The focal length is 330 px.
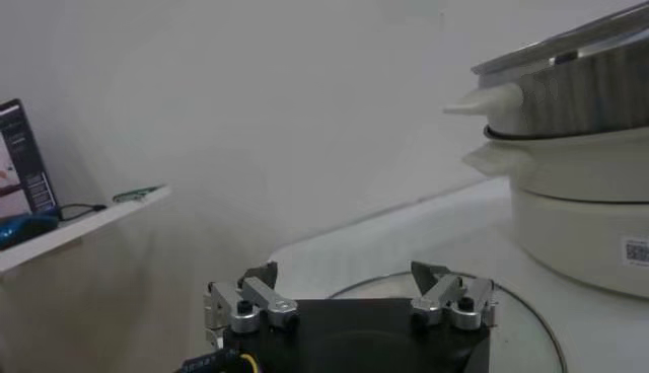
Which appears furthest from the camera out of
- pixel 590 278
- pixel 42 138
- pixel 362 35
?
pixel 42 138

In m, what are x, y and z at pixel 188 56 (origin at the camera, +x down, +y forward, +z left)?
(-0.264, 0.656, 0.277)

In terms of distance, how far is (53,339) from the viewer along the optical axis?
85.2cm

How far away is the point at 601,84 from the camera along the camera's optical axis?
0.731 ft

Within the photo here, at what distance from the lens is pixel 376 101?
0.640 metres

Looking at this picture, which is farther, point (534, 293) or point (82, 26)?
point (82, 26)

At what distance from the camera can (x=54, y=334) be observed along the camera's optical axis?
0.849 meters

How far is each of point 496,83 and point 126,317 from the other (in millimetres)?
927

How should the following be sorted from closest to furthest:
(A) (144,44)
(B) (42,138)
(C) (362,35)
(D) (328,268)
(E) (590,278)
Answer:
1. (E) (590,278)
2. (D) (328,268)
3. (C) (362,35)
4. (A) (144,44)
5. (B) (42,138)

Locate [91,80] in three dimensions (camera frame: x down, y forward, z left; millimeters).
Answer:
(-227, 687, 492)

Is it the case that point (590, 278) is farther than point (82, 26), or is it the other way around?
point (82, 26)

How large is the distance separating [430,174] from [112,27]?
700 mm

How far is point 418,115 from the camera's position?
0.638 meters

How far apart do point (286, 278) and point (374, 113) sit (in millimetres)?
348

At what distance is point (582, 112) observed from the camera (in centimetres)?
23.9

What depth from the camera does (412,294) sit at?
387mm

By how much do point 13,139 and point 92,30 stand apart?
0.886ft

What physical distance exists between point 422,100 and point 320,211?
11.75 inches

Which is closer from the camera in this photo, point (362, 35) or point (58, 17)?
point (362, 35)

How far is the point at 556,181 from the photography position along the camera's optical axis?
282 millimetres

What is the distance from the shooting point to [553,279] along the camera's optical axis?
1.067ft

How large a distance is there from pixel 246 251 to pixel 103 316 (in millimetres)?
423

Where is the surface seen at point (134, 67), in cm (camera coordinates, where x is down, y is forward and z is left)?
(-24.9, 67.2, 39.4)
